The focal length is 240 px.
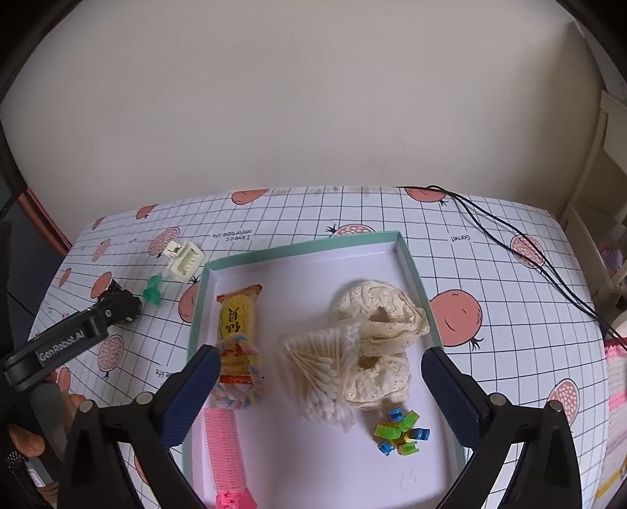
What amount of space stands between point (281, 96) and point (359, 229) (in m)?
0.245

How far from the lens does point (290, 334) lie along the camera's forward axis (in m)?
0.223

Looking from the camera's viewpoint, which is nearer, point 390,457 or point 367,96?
point 390,457

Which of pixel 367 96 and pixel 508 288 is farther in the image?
pixel 367 96

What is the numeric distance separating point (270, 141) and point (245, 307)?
0.300m

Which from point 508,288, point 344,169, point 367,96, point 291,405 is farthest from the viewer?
point 344,169

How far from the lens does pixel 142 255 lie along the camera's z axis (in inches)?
14.22

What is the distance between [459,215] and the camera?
0.971 ft

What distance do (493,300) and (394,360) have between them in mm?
146

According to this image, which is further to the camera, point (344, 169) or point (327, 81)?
point (344, 169)

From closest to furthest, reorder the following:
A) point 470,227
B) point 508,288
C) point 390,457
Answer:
point 390,457
point 508,288
point 470,227

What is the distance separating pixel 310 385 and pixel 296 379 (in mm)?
16

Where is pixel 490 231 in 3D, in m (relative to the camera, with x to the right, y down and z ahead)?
(0.242, -0.038, 0.269)

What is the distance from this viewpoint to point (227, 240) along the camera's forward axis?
335 mm

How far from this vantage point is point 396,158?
36.9 cm

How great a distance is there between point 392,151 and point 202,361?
39.2 centimetres

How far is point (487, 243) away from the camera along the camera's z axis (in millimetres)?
258

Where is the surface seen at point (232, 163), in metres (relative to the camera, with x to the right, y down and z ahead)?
(-0.157, -0.179, 0.429)

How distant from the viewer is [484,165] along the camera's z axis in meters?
0.324

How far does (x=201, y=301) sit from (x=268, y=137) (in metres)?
0.294

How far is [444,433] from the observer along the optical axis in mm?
136

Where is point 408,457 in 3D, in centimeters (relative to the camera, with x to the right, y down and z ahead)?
(7.6, 16.1, 13.2)

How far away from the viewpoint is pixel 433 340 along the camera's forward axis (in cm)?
17.8
